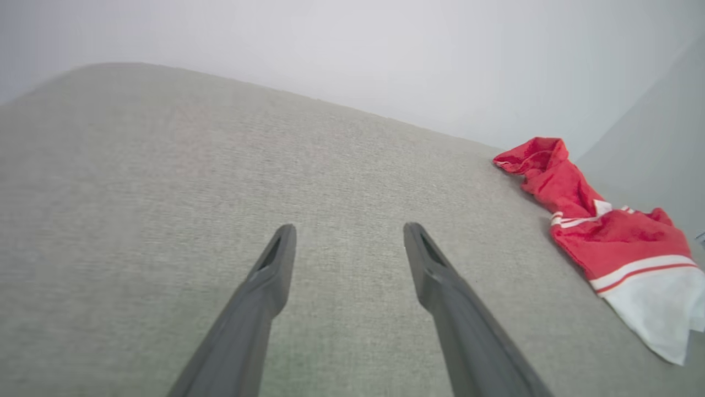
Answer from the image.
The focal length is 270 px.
Relative to point x=250, y=296, point x=388, y=243 is further back by 156 mm.
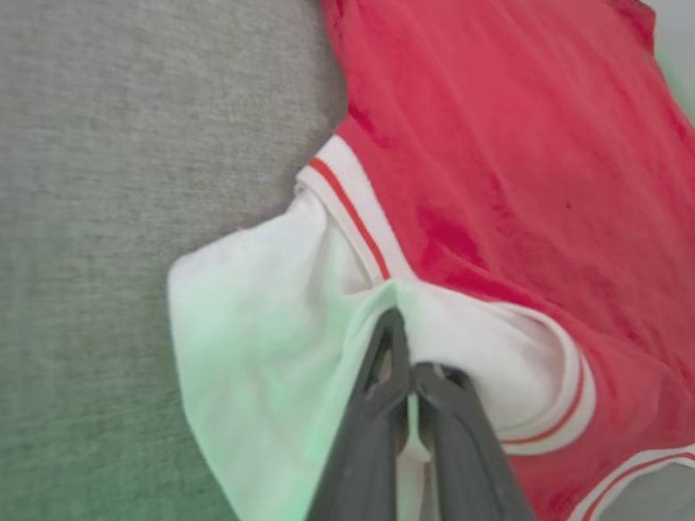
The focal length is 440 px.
Relative to point x=289, y=225, point x=338, y=41 is further back by 30 mm.
